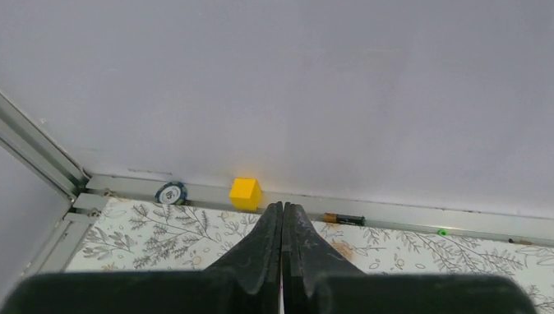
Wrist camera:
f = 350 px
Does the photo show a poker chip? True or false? True
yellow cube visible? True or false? True
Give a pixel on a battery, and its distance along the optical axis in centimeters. (343, 219), 35.2cm
